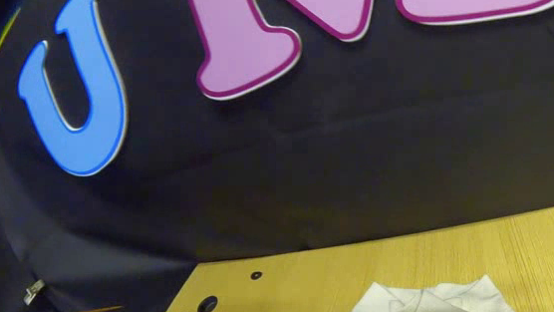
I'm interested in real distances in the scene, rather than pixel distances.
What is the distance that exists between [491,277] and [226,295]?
1.538 feet

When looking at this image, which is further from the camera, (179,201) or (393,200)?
(179,201)

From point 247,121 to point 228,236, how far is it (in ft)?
0.960

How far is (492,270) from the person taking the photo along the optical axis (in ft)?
0.998

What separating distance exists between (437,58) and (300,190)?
0.263 m

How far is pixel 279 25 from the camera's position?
293 millimetres

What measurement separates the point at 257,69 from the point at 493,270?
388 mm

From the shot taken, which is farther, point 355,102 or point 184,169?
point 184,169

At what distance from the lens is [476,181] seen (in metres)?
0.347

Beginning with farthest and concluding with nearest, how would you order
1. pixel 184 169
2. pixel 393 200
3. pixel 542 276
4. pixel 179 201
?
1. pixel 179 201
2. pixel 184 169
3. pixel 393 200
4. pixel 542 276

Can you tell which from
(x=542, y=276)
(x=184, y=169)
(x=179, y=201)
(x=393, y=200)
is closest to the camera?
(x=542, y=276)

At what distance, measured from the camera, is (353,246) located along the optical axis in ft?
1.638

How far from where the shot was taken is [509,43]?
0.232m

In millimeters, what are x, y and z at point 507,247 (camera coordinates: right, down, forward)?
(296, 136, 322)

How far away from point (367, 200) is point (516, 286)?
0.238 meters

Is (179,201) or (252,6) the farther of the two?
(179,201)

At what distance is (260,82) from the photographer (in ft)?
1.082

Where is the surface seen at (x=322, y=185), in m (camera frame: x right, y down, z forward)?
(0.060, 0.045, 0.423)

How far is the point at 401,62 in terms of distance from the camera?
0.284 metres

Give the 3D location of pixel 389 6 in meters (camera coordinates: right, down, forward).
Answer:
(0.084, -0.159, 0.255)

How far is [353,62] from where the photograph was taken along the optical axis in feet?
0.981

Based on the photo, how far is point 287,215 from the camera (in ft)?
1.598

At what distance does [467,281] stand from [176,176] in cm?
44.1
